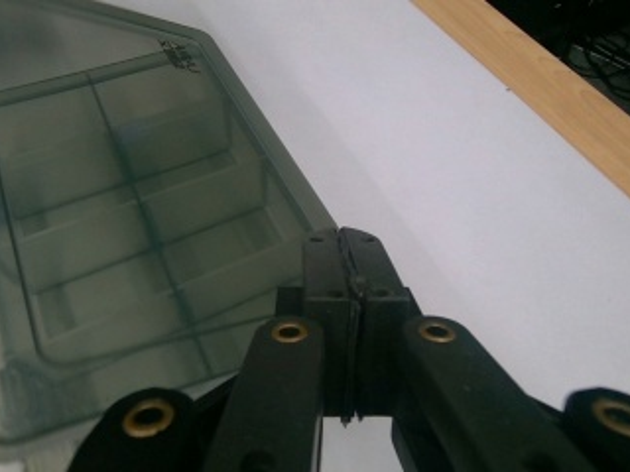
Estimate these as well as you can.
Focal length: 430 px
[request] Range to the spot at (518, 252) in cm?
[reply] Roughly 24.8 centimeters.
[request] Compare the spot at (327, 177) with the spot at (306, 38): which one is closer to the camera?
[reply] The spot at (327, 177).
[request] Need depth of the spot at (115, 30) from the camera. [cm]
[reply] Roughly 31.6 centimeters.
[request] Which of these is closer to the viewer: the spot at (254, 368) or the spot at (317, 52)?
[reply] The spot at (254, 368).
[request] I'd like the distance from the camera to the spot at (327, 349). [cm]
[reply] Roughly 7.9 centimeters.
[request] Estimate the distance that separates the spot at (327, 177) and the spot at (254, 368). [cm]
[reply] Roughly 20.8 centimeters.
